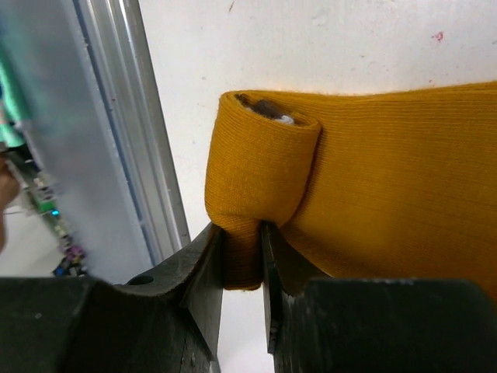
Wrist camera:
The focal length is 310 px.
(1) With x increasing rightward, is the step dx from the image centre to the mustard sock at (388,202) positive?
Solution: yes
(2) Picture this frame reflected across its vertical center line. On which side of the mustard sock at (388,202), left or right, does the short roll at (260,167) land?
Solution: right
